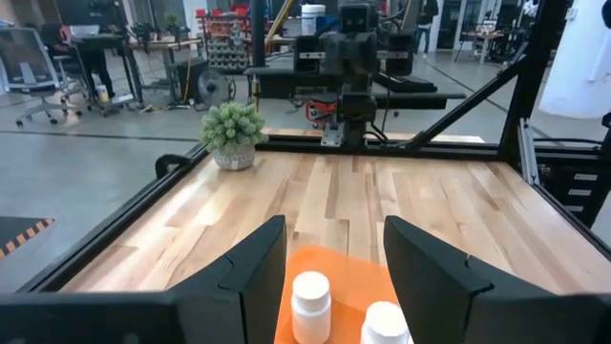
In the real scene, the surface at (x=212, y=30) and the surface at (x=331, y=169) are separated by 3.7 metres, point to point.
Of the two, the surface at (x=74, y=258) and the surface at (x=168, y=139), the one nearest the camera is the surface at (x=74, y=258).
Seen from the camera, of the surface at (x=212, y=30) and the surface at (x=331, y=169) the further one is the surface at (x=212, y=30).
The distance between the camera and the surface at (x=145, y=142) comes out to 2.7 metres.
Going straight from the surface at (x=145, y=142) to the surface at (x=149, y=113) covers 0.8 metres.
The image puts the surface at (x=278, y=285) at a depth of 0.1 metres.
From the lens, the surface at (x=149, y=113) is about 3.4 metres away.
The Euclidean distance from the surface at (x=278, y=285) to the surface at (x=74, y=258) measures 0.4 metres.
